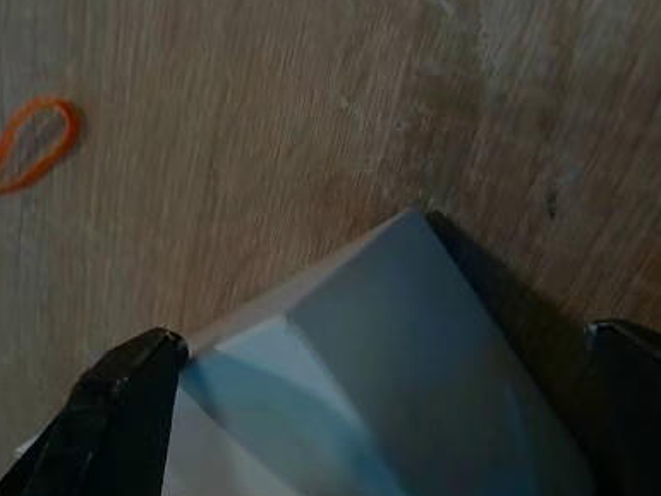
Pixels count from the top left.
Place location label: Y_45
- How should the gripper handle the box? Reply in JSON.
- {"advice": "Grip opposite sides gently so they don't get crushed."}
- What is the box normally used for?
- It is normally used to hold, store or protect things.
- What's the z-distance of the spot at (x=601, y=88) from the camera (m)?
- 0.116 m.
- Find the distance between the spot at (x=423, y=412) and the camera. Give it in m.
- 0.107 m.
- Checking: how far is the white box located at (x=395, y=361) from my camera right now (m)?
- 0.107 m.
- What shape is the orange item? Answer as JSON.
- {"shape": "loop"}
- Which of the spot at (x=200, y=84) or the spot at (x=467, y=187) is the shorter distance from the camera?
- The spot at (x=467, y=187).
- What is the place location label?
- It is Y_45.
